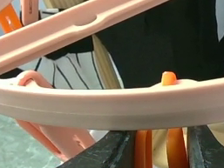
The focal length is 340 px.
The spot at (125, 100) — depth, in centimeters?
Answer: 11.1 centimeters
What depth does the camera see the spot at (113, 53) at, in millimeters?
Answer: 402 millimeters
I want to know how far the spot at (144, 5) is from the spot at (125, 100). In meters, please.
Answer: 0.078 meters
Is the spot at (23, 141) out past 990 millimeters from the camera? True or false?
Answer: false
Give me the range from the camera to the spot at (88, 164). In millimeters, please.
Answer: 90 millimeters
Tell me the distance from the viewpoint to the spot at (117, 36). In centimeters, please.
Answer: 39.3 centimeters
